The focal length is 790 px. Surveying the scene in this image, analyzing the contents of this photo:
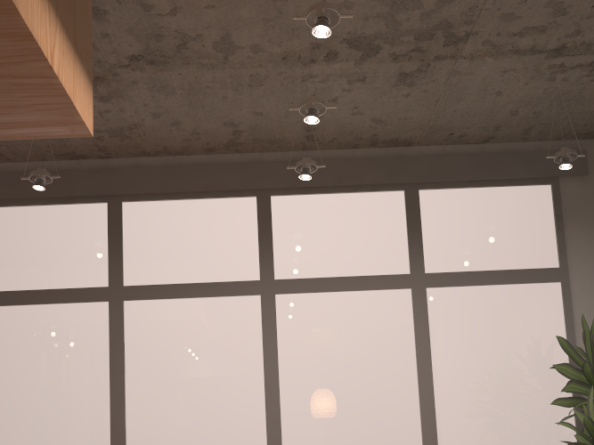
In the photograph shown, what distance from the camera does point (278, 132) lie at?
5.22 m

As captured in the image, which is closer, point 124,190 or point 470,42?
point 470,42

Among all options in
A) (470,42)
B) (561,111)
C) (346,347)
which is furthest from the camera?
(346,347)

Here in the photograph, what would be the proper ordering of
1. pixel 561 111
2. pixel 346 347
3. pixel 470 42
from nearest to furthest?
pixel 470 42 < pixel 561 111 < pixel 346 347

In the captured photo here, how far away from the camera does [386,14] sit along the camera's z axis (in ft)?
12.9

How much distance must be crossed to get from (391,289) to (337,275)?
373 millimetres

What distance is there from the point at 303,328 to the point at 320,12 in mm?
2601

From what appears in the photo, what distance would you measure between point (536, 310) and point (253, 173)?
213 cm

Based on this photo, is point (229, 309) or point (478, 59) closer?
point (478, 59)

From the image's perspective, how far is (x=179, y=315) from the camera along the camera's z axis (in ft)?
17.1

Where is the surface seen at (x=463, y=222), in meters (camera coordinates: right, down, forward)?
(1.14, 0.00, 5.45)

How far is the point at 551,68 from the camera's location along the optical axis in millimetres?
4557

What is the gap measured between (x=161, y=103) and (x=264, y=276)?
52.5 inches

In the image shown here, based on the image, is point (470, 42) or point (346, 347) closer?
point (470, 42)

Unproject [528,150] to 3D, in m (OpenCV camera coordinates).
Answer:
(1.61, -0.49, 5.61)

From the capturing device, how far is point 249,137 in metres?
5.29

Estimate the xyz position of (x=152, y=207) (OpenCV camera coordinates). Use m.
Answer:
(-0.99, -0.10, 5.42)

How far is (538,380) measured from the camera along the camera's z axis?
203 inches

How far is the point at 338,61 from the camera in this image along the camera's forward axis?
4350 millimetres

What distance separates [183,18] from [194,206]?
180cm

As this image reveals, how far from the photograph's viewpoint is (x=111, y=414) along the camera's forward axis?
5.02 meters

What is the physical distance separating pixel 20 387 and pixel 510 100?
11.8 ft

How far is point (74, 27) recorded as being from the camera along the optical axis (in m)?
2.95
